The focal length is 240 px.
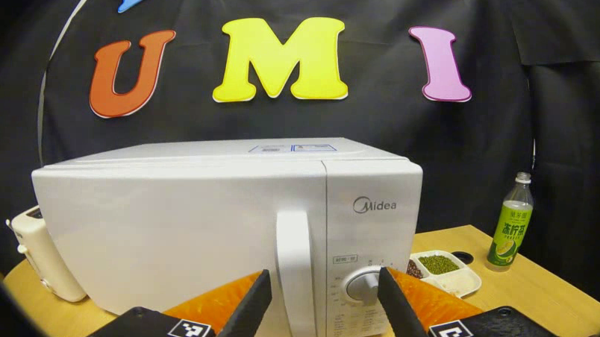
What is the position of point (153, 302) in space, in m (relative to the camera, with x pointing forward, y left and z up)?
(0.169, 0.154, -0.149)

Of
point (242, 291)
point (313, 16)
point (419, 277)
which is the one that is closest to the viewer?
point (242, 291)

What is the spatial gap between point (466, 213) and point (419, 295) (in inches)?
27.63

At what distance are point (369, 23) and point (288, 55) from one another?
0.847ft

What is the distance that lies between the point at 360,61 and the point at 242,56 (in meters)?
0.311

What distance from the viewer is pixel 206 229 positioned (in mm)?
154

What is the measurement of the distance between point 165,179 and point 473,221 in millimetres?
833

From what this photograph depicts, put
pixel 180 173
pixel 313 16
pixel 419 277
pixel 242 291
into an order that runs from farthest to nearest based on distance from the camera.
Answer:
pixel 313 16 → pixel 419 277 → pixel 180 173 → pixel 242 291

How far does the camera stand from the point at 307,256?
13.4cm

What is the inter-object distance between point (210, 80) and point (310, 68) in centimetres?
26.5

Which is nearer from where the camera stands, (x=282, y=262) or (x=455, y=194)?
(x=282, y=262)

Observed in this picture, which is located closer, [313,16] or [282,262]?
[282,262]

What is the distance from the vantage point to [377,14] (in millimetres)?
534

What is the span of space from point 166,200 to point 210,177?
40 millimetres

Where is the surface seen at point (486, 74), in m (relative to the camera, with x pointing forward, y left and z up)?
(0.548, -0.602, 0.365)

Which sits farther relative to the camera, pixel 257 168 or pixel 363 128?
pixel 363 128

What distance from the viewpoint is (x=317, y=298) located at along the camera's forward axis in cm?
17.2

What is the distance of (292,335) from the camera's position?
163 millimetres

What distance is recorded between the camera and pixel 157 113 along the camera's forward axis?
1.798 ft

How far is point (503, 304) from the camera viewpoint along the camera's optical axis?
0.194m

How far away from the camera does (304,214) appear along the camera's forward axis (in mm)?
152

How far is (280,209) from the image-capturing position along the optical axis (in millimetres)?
153

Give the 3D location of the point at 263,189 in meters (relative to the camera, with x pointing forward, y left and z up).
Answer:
(0.150, 0.024, -0.015)
